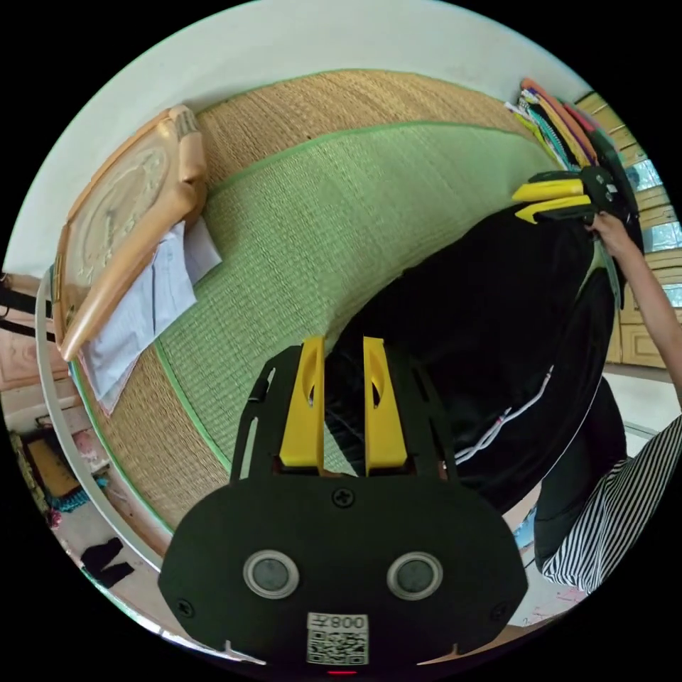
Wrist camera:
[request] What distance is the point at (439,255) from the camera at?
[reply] 22.7 centimeters
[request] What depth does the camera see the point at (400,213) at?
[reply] 22.0 centimeters
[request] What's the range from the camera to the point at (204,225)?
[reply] 18.8 centimeters
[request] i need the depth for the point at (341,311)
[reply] 22.0 centimeters
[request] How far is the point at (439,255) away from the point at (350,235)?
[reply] 11.7 centimeters
